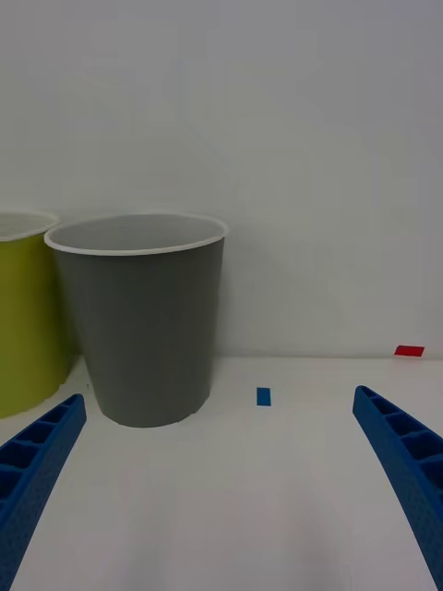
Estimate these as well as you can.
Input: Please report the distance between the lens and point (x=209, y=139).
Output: 47.2 centimetres
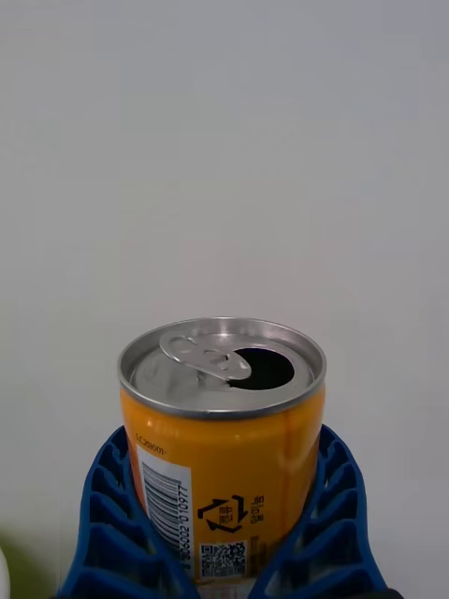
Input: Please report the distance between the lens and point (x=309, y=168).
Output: 19.2 centimetres
